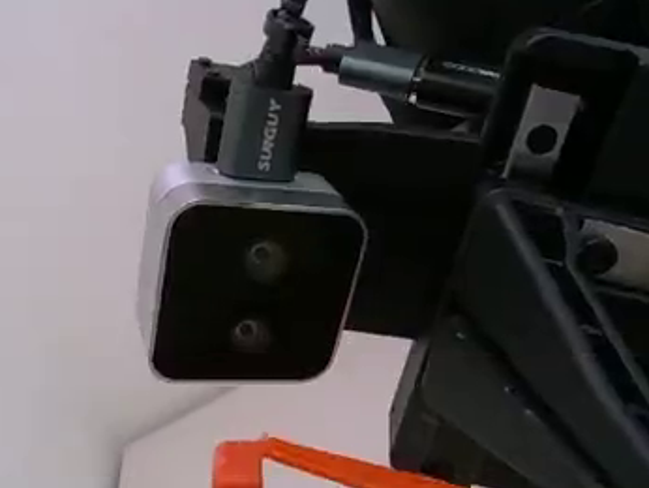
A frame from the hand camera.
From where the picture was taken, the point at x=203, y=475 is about 0.843m away.
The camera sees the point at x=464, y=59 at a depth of 0.217m.
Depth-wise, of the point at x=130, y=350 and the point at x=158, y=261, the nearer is the point at x=158, y=261.
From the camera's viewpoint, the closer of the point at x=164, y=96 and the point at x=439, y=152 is the point at x=439, y=152.
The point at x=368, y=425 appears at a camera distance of 0.787m.
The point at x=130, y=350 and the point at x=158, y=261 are 0.869m apart.
